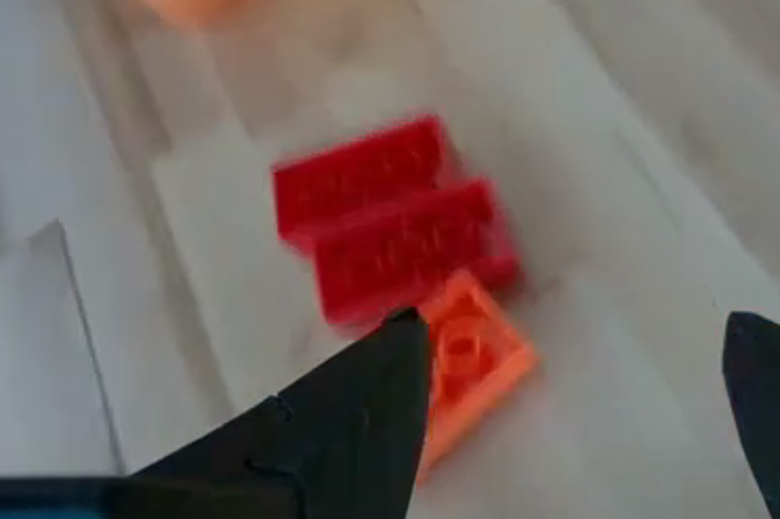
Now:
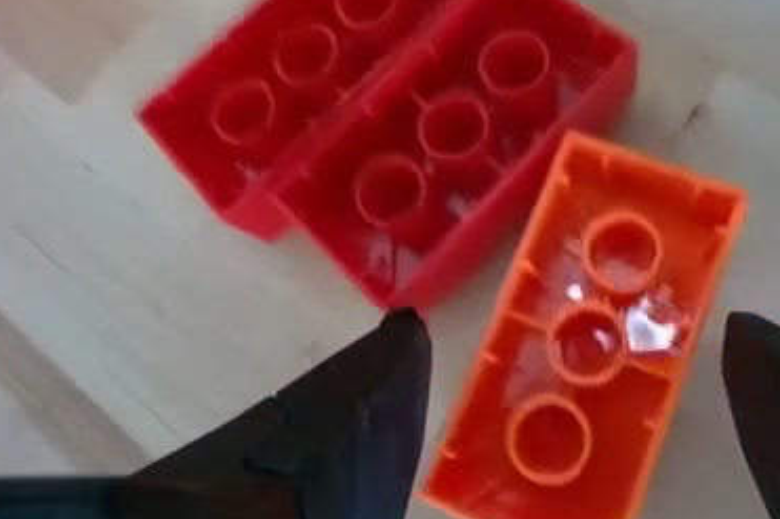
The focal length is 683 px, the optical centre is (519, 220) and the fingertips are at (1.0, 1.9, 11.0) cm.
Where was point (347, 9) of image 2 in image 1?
[391, 164]
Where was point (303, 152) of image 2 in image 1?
[334, 225]
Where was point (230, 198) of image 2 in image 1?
[291, 229]
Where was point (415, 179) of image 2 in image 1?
[376, 267]
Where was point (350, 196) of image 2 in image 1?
[344, 260]
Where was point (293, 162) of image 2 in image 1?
[327, 227]
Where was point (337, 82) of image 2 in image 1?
[368, 198]
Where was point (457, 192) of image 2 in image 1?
[391, 284]
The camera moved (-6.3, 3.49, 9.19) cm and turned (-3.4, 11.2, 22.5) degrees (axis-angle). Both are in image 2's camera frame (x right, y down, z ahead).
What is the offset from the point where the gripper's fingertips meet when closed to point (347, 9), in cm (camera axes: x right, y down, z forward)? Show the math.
In image 1: (391, 164)
Lens distortion: small
Corrected for the turn = (391, 164) rotated by (3.4, -11.2, -22.5) degrees = (227, 203)
Disparity in y = 203 − 9 = 194 px
Pixels from centre = 203 − 220 = -17 px
Depth = (focal length × move down − pixels from centre × move ahead) ÷ disparity = (683 × 3.49 − (-17) × 9.19) ÷ 194 = (2383.67 − (-156.23)) ÷ 194 = 2539.9 ÷ 194 = 13.1 cm
Right of the camera = (x − centre x) × depth ÷ focal length = (347 − 519) × 13.1 ÷ 683 = -3.3 cm
Down from the camera = (y − centre y) × depth ÷ focal length = (9 − 220) × 13.1 ÷ 683 = -4.0 cm
From the fingertips = (right, down, depth) − fingertips = (-3.3, -4.0, 13.1) − (1.0, 1.9, 11.0) = (-4.3, -5.9, 2.1) cm
Would closing now pinch that exact spot? no
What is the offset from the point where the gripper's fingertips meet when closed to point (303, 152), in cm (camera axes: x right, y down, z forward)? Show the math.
In image 1: (334, 225)
Lens distortion: small
Corrected for the turn = (334, 225) rotated by (3.4, -11.2, -22.5) degrees = (194, 287)
Disparity in y = 287 − 152 = 135 px
Pixels from centre = 287 − 220 = 67 px
Depth = (focal length × move down − pixels from centre × move ahead) ÷ disparity = (683 × 3.49 − 67 × 9.19) ÷ 135 = (2383.67 − 615.73) ÷ 135 = 1767.94 ÷ 135 = 13.1 cm
Right of the camera = (x − centre x) × depth ÷ focal length = (303 − 519) × 13.1 ÷ 683 = -4.1 cm
Down from the camera = (y − centre y) × depth ÷ focal length = (152 − 220) × 13.1 ÷ 683 = -1.3 cm
From the fingertips = (right, down, depth) − fingertips = (-4.1, -1.3, 13.1) − (1.0, 1.9, 11.0) = (-5.1, -3.2, 2.1) cm
Would closing now pinch that exact spot? no
